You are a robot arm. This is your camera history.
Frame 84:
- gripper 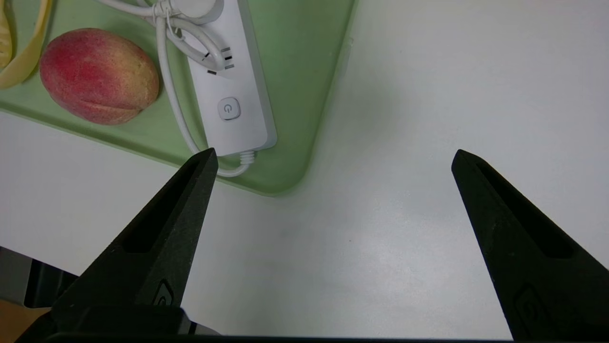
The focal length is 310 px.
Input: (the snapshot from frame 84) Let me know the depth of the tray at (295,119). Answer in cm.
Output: 25.6
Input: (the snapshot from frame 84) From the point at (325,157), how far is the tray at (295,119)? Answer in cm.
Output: 4.0
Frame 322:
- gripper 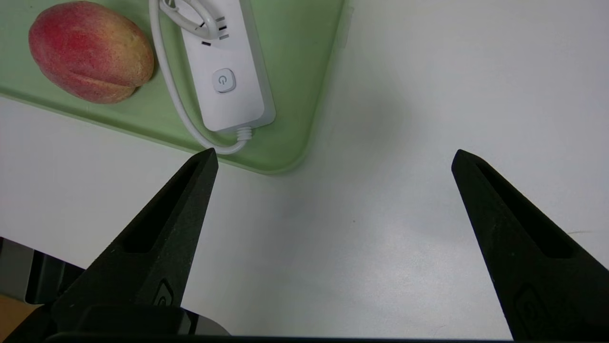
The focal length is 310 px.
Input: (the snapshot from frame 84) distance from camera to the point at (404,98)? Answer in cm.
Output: 24.2
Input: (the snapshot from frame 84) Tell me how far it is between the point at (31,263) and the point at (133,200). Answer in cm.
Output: 29.6
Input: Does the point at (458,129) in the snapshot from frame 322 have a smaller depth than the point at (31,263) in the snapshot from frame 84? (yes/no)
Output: Yes
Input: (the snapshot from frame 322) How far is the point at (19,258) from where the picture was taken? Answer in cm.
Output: 43.7
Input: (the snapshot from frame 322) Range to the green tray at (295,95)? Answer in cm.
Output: 24.4
